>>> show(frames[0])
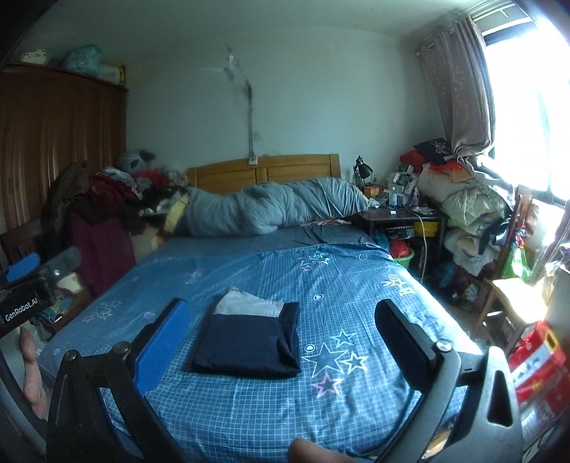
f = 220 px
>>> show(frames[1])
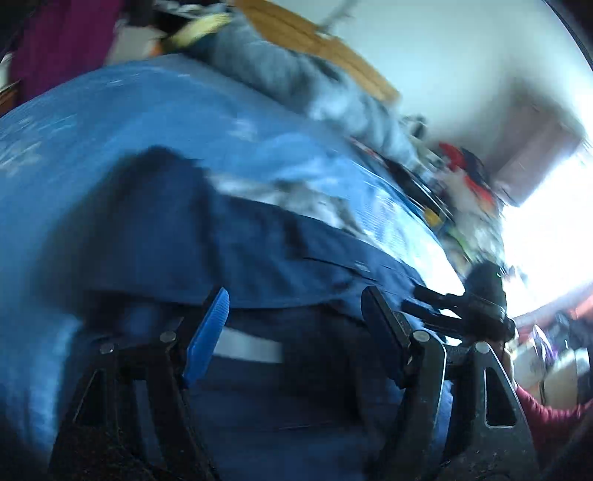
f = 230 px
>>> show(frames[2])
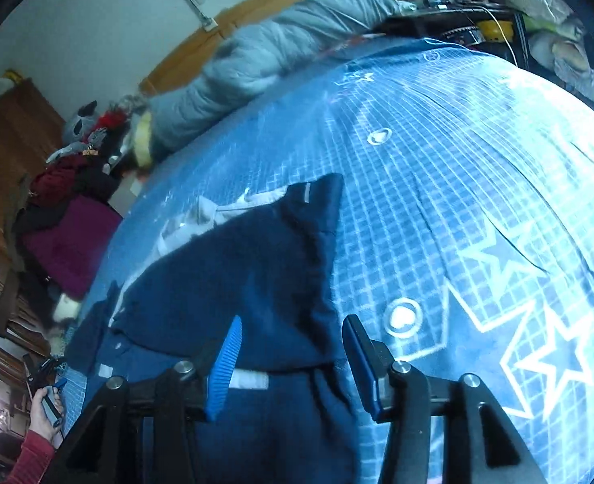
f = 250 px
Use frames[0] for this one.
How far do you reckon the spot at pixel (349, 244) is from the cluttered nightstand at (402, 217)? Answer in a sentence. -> The vector from the spot at pixel (349, 244) to the cluttered nightstand at (402, 217) has a length of 59 cm.
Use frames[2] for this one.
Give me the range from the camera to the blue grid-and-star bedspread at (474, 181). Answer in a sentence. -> In camera coordinates, the blue grid-and-star bedspread at (474, 181) has a depth of 21 cm.
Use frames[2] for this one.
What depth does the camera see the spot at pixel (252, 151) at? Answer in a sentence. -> The spot at pixel (252, 151) appears at a camera distance of 54 cm.
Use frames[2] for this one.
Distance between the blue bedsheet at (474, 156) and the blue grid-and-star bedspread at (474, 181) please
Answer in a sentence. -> Going straight from the blue bedsheet at (474, 156) to the blue grid-and-star bedspread at (474, 181) covers 4 cm.
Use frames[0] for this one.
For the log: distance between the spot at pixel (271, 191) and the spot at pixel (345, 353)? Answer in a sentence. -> The estimated distance from the spot at pixel (345, 353) to the spot at pixel (271, 191) is 130 cm.
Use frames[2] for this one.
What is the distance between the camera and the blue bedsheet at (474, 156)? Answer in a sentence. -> The camera is separated from the blue bedsheet at (474, 156) by 22 cm.
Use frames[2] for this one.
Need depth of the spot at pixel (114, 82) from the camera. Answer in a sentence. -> The z-distance from the camera to the spot at pixel (114, 82) is 121 cm.
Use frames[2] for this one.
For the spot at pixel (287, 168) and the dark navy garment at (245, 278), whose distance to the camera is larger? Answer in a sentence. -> Of the pair the spot at pixel (287, 168) and the dark navy garment at (245, 278), the one farther out is the spot at pixel (287, 168).
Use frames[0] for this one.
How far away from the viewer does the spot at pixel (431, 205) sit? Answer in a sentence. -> The spot at pixel (431, 205) appears at a camera distance of 158 cm.
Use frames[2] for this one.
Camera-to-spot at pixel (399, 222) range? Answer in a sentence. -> The spot at pixel (399, 222) sits 24 cm from the camera.
